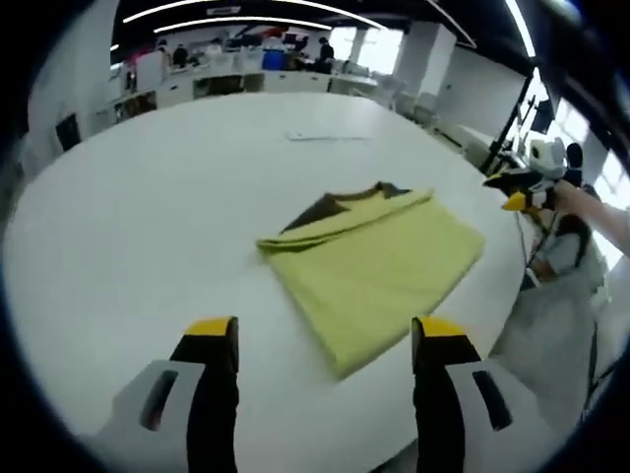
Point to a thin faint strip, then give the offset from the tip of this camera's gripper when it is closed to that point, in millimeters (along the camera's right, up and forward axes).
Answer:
(330, 136), offset (20, 306, 400)

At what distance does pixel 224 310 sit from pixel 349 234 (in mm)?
185

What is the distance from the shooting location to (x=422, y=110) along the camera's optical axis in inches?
114.22

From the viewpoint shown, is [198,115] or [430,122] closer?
[198,115]

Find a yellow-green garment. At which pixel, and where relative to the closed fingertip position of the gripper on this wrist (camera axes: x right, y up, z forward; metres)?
[379, 258], offset (0.076, 0.015, 0.143)

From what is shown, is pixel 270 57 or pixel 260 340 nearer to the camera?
pixel 260 340

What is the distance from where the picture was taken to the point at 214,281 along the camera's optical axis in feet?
0.675

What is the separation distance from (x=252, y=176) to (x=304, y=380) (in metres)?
0.318

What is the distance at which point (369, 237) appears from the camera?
0.287m

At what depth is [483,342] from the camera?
0.650 ft

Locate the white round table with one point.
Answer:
(128,197)

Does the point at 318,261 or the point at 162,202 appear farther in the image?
the point at 162,202

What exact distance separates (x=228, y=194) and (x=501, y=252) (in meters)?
0.560

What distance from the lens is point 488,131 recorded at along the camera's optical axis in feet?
10.181

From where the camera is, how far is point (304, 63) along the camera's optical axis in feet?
6.180

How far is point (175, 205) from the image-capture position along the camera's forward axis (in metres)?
0.266

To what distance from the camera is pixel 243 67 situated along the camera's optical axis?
1618 millimetres

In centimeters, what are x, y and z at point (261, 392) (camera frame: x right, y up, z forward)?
(-5.6, -14.5, 14.0)

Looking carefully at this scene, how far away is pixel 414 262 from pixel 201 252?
28.6cm

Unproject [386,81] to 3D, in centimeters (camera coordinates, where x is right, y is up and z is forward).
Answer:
(77.1, 184.5, 200.3)
